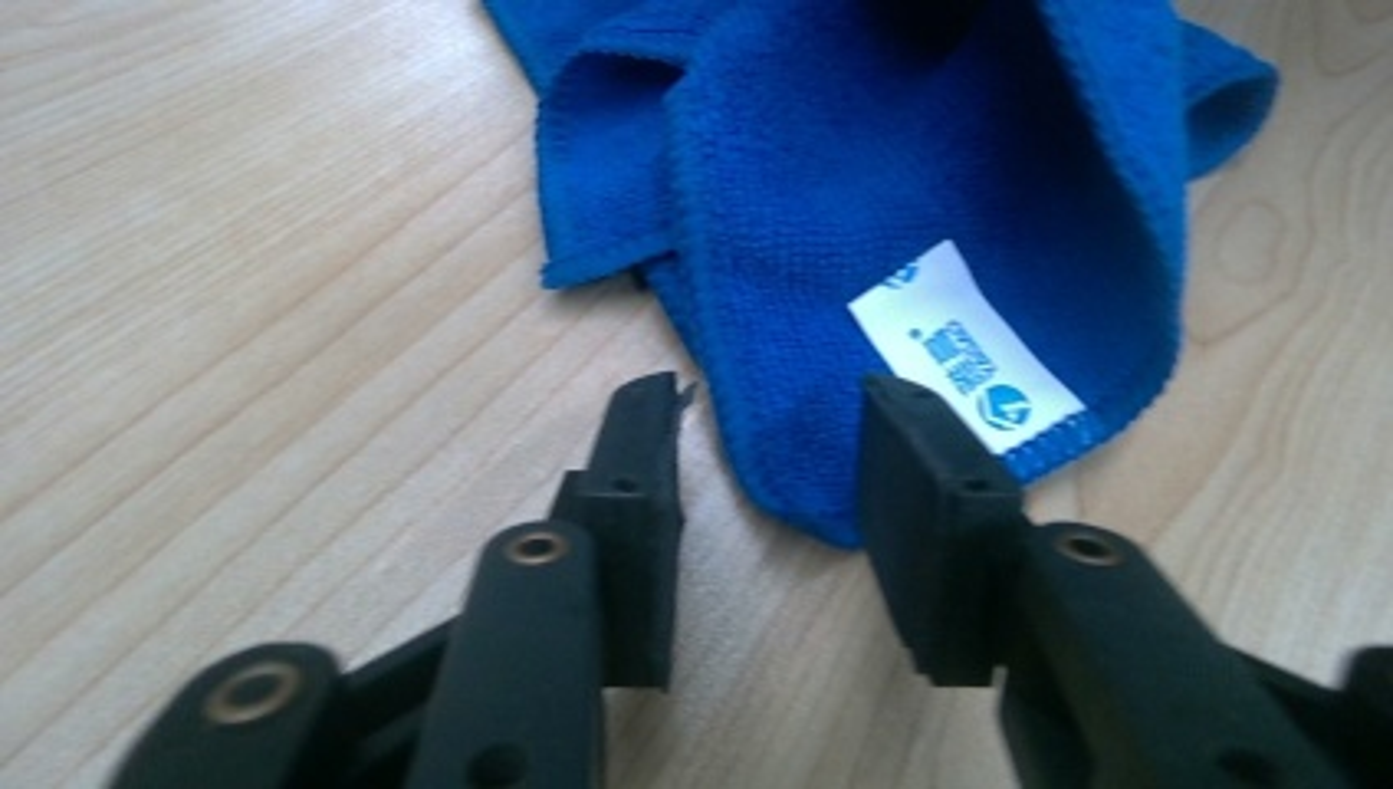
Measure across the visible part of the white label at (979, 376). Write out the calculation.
Real size ≈ 3.5 cm
Edge pixels: (896, 273), (1030, 440)
Apparent size = √((1030 − 896)² + (440 − 273)²) = 214 px
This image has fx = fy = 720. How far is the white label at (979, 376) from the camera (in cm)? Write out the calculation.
Depth = focal length × real size / apparent size = 720 × 3.5 / 214 = 11.8 cm
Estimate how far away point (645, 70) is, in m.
0.136
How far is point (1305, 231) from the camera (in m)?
0.147
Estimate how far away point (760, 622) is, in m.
0.105
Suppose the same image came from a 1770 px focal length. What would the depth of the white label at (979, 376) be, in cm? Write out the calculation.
Depth = focal length × real size / apparent size = 1770 × 3.5 / 214 = 28.9 cm
